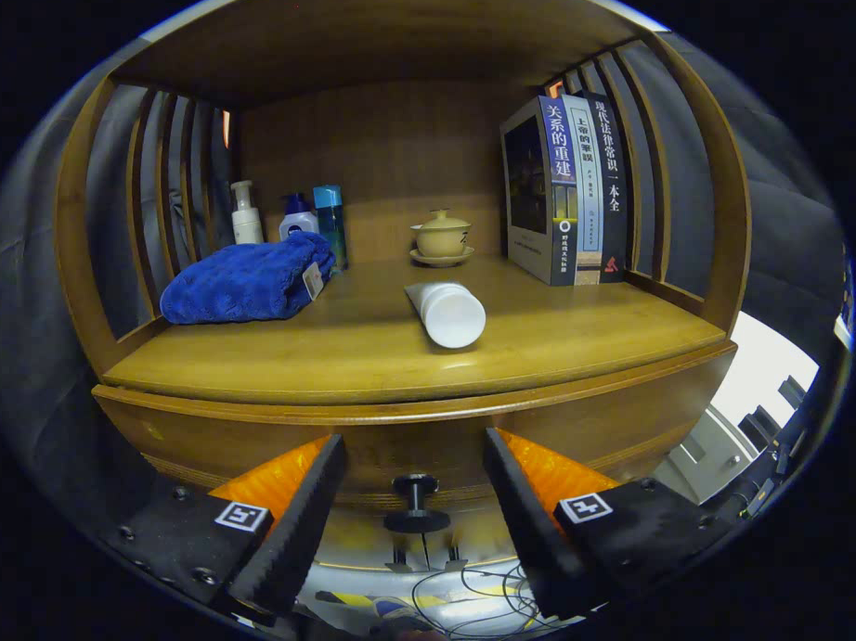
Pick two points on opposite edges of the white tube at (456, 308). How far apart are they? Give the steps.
Actual span ≈ 3.8 cm
Edge pixels: (421, 324), (477, 299)
Apparent span = sqrt((477 - 421)^2 + (324 - 299)^2) = 61 px
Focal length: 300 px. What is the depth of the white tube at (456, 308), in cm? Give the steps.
Distance from the camera = focal length * actual span / apparent span = 300 * 3.8 / 61 = 18.7 cm
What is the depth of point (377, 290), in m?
0.324
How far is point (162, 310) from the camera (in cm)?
24.6
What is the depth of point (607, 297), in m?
0.255
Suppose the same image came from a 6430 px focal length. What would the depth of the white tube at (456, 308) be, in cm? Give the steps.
Distance from the camera = focal length * actual span / apparent span = 6430 * 3.8 / 61 = 400.6 cm
